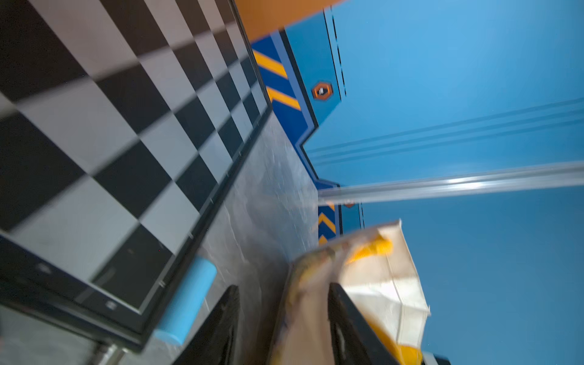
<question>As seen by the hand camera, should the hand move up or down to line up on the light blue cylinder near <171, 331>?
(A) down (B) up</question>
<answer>(A) down</answer>
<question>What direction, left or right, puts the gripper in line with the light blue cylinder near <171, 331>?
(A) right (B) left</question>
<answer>(B) left</answer>
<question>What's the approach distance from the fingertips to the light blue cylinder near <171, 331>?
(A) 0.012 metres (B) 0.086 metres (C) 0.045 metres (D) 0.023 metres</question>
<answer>(D) 0.023 metres</answer>
